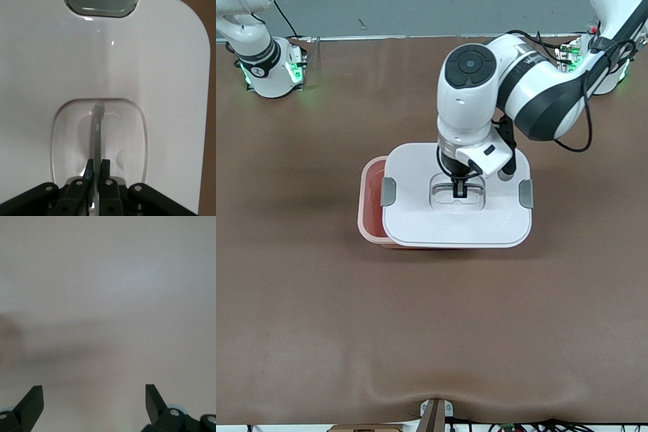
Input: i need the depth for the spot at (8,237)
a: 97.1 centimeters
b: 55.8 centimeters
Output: b
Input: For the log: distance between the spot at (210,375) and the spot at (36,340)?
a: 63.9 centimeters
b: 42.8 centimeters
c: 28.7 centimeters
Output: a
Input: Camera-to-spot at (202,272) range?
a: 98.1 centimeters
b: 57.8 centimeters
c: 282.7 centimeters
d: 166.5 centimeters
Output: b
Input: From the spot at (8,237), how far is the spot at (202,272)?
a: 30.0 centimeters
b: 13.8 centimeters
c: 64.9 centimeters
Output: c
